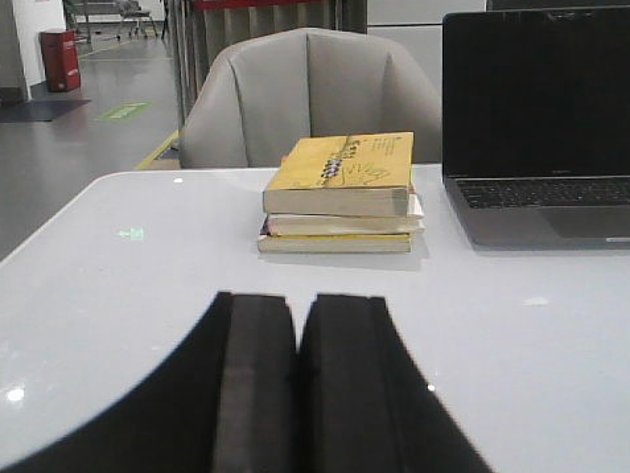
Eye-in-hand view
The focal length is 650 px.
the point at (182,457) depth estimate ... 7 centimeters
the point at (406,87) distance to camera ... 113 centimeters
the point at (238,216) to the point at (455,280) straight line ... 28 centimeters
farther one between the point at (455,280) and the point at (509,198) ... the point at (509,198)
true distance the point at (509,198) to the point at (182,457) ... 72 centimeters
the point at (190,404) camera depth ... 8 centimeters
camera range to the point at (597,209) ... 71 centimeters
